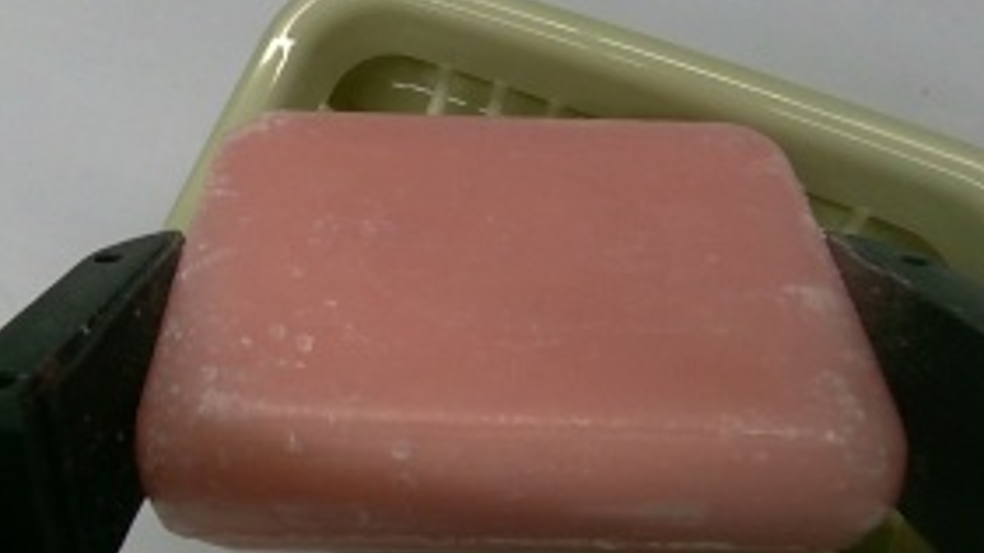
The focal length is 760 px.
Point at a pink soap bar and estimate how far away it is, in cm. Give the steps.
Position in the image: (513, 351)
Edges: (165, 327), (865, 345)
Size in the image = √((865 − 165)² + (345 − 327)²) = 700 px
True size ≈ 6.8 cm
Depth = focal length × true size ÷ size in the image = 760 × 6.8 ÷ 700 = 7.4 cm
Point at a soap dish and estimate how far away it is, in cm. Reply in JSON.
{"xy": [393, 40], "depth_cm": 12.7}
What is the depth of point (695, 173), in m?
0.085
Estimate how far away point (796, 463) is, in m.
0.066
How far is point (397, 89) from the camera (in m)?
0.138
